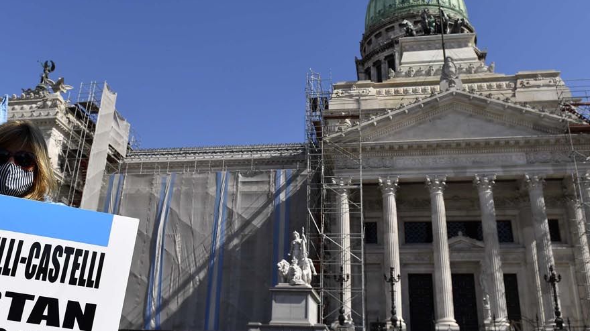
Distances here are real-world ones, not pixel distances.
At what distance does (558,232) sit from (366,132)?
1318cm

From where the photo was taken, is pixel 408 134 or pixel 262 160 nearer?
pixel 408 134

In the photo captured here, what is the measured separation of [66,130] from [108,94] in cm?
411

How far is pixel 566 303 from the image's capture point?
105ft

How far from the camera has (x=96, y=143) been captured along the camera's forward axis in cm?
3788

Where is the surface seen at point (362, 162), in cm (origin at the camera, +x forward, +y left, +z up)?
(3338, -404, 18)

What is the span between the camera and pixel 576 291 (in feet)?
105

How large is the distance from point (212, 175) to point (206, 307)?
8.97 metres

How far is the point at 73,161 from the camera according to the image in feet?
131

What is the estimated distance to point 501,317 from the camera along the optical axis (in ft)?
95.1

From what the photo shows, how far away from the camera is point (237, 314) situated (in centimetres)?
3377

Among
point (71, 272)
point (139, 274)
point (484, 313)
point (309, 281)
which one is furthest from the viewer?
point (139, 274)

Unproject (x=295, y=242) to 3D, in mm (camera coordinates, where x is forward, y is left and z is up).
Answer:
(24377, -18, -3453)

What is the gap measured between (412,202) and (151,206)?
17.6 m

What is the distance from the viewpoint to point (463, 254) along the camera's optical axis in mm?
33944

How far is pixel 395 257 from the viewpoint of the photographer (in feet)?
102

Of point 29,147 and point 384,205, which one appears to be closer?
point 29,147

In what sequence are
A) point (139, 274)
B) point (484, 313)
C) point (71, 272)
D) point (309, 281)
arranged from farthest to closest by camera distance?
point (139, 274)
point (484, 313)
point (309, 281)
point (71, 272)

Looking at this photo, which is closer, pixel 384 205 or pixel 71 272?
pixel 71 272

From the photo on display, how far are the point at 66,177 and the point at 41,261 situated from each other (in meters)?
38.4

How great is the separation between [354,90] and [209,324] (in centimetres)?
2112

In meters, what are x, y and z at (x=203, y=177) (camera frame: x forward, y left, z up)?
(37.66, 6.39, -0.86)

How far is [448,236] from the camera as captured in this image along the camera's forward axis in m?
35.1
